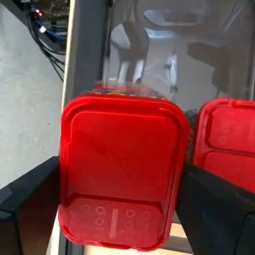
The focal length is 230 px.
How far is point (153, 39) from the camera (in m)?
0.201
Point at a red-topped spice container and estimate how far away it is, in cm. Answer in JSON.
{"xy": [117, 170], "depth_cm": 8.8}
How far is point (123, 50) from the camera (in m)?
0.206
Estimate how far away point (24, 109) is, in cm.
111.8
